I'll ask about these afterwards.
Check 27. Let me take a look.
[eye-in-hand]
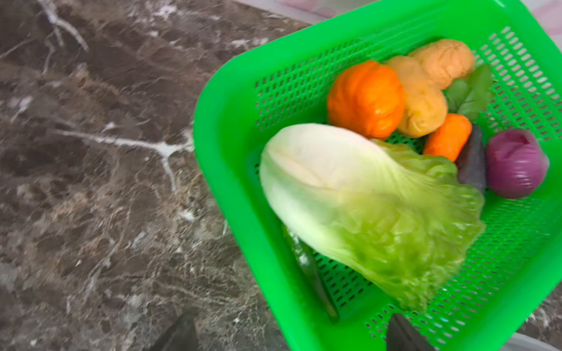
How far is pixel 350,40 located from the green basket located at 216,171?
roughly 6.5 in
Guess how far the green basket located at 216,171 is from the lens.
roughly 7.2 in
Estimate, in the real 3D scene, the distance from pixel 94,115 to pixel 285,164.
roughly 8.0 in
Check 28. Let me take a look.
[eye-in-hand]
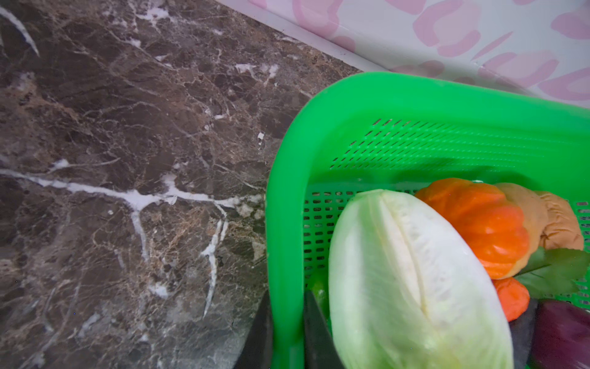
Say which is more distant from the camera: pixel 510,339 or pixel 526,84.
pixel 526,84
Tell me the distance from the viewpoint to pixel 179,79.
roughly 7.5 in
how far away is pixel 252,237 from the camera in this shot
roughly 7.3 in
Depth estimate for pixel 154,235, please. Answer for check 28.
roughly 6.5 in
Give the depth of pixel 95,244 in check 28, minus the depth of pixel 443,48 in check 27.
-5.6 in
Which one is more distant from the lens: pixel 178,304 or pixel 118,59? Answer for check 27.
pixel 118,59
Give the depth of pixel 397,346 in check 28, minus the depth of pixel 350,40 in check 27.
-5.4 in
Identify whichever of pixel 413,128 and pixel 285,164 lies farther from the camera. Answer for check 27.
pixel 413,128
